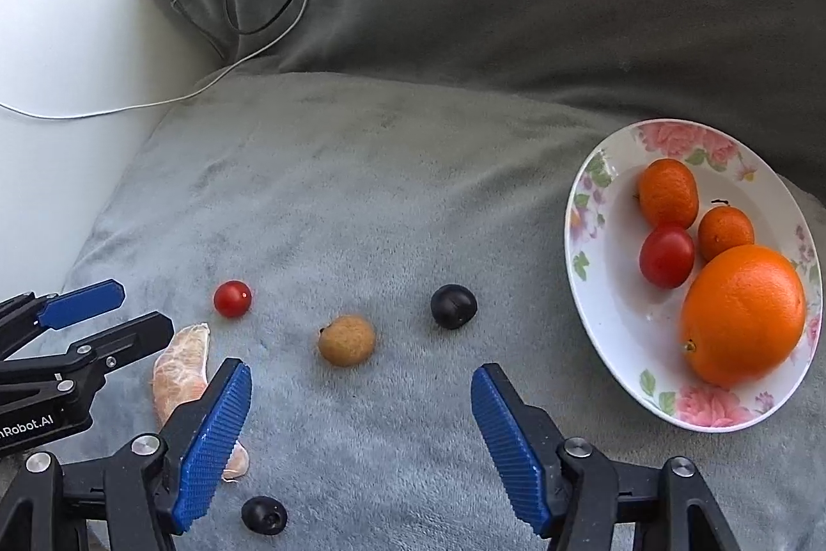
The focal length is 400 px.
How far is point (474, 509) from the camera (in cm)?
15.6
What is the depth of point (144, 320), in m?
0.16
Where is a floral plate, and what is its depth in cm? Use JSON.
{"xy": [630, 319], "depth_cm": 16.1}
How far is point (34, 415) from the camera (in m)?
0.10
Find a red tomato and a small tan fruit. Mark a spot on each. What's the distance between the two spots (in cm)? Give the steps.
Red tomato: at (669, 253), depth ≈ 15.0 cm
Small tan fruit: at (346, 342), depth ≈ 19.8 cm
Difference across the image ≈ 16.5 cm
Depth difference = 19.8 - 15.0 = 4.8 cm
Straight-line distance = √(difference across the image² + depth difference²) = √(16.5² + 4.8²) = 17.2 cm
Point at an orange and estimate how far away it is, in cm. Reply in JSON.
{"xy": [669, 198], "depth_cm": 15.3}
